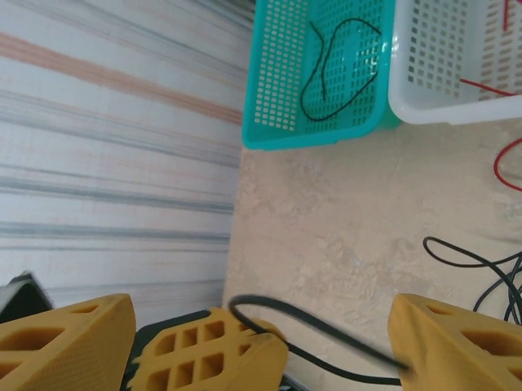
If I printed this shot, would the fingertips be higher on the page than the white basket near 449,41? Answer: No.
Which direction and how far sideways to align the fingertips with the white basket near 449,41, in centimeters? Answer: Right: 20.6 cm.
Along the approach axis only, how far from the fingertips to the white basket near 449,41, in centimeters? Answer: 32.5 cm.
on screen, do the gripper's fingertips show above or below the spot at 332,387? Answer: Above.
